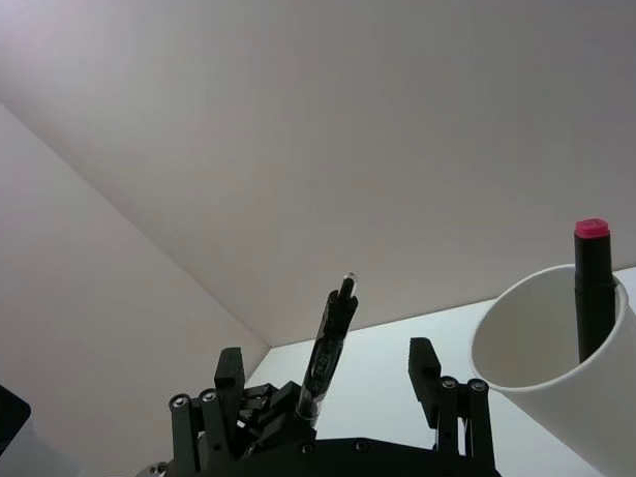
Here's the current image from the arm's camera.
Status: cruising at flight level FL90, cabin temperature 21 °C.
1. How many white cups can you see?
There is one white cup.
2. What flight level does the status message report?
The status message reports flight level FL90.
3. Find the distance between pixel x=192, y=123 and pixel x=161, y=219. I need it in cm. Number only.
30.1
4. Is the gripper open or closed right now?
It is open
5. I need to know: is the red cap at x=593, y=230 nearer the camera than pixel x=402, y=333 is? Yes or no?
Yes.
6. Judging from the image, how far is pixel x=273, y=5 from pixel x=402, y=333 in cm? Number only.
39.8
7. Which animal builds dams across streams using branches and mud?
Beavers build dams across streams using branches and mud.
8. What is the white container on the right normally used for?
Holding drinks
9. Distance from the red cap at x=593, y=230 to pixel x=393, y=272 in cm? Number only.
33.1
